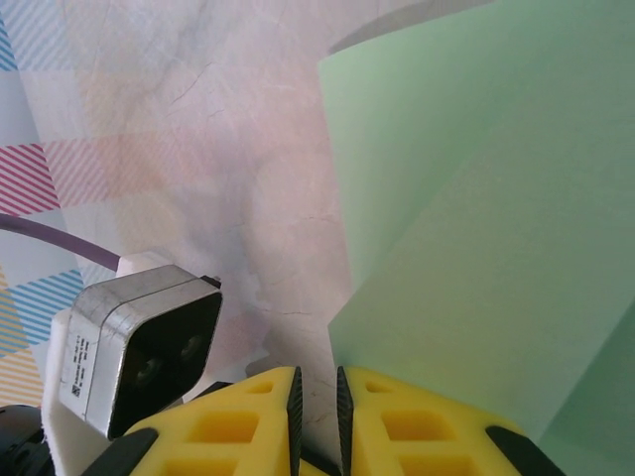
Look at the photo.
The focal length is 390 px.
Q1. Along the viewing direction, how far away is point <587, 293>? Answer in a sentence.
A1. From the viewpoint of this photo, point <587, 293> is 2.6 inches away.

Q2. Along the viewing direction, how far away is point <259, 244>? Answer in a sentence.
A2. From the viewpoint of this photo, point <259, 244> is 5.6 inches away.

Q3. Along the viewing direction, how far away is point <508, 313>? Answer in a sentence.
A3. From the viewpoint of this photo, point <508, 313> is 3.1 inches away.

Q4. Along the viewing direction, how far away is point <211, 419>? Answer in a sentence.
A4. From the viewpoint of this photo, point <211, 419> is 2.7 inches away.

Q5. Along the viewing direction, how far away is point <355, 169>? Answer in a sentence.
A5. From the viewpoint of this photo, point <355, 169> is 3.9 inches away.

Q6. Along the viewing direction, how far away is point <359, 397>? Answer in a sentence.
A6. From the viewpoint of this photo, point <359, 397> is 2.9 inches away.

